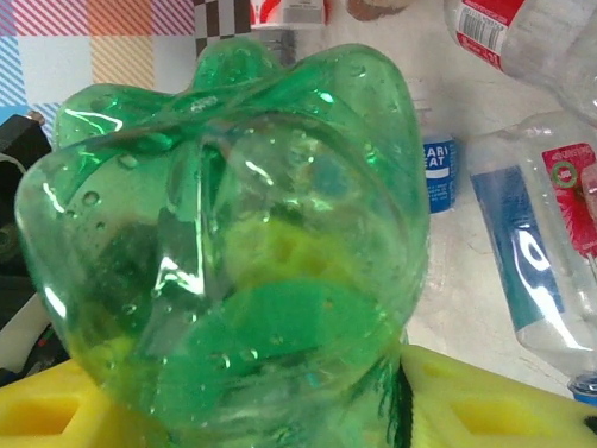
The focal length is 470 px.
**how long the blue label at (x=530, y=286) in real life**
7.8 cm

**gripper aperture needed for the blue label at (x=530, y=286)?**
2.5 cm

**distance from the blue label at (x=530, y=286) to the green bottle at (x=226, y=231)?**
22.5 cm

